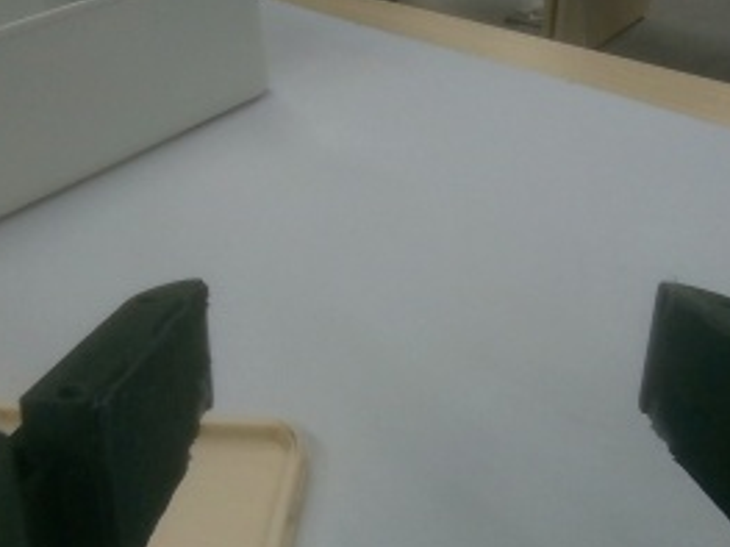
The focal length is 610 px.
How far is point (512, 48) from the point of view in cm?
48.8

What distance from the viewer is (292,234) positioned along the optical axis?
1.003 feet

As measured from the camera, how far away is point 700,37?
1.915 meters

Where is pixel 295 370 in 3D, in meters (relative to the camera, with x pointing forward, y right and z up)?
(0.241, -0.028, -0.039)

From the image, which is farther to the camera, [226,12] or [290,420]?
[226,12]

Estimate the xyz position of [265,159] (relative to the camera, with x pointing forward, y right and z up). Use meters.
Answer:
(0.360, -0.059, 0.068)

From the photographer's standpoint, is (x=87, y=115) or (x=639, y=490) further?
(x=87, y=115)

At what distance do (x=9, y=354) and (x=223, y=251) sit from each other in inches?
4.08

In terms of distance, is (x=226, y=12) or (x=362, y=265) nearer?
(x=362, y=265)

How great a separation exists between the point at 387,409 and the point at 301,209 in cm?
13.4

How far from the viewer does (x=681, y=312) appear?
0.285 ft

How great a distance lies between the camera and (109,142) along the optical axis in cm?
35.8

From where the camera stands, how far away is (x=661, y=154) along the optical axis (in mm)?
325

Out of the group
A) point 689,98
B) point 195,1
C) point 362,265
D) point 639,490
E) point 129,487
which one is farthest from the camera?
point 689,98

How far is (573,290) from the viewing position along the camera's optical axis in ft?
0.844

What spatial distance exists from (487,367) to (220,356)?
10.8 centimetres

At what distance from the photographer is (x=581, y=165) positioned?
325 mm

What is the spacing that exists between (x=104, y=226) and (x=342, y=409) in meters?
0.184

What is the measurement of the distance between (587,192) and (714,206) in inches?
2.32

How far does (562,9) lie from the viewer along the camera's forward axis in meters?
1.737

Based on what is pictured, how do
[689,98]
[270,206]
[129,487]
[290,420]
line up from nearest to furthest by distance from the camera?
[129,487]
[290,420]
[270,206]
[689,98]

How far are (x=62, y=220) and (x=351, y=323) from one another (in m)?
0.185

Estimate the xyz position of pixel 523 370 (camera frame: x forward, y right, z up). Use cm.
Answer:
(22.9, 6.0, -3.7)
